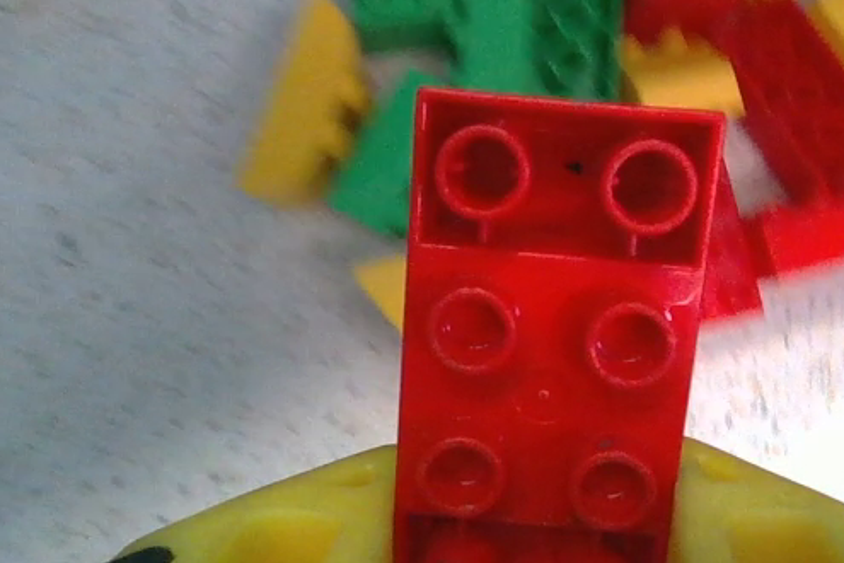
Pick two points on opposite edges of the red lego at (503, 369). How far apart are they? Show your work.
True size ≈ 3.0 cm
Edge pixels: (402, 363), (689, 380)
Size in the image = √((689 - 402)² + (380 - 363)²) = 288 px
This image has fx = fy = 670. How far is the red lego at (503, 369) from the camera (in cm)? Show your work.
Distance = focal length · true size / size in the image = 670 · 3.0 / 288 = 7.0 cm
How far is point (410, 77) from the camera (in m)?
0.197
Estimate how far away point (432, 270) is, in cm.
6.9
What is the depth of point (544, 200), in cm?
6.8
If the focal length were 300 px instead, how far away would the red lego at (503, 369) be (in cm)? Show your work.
Distance = focal length · true size / size in the image = 300 · 3.0 / 288 = 3.1 cm
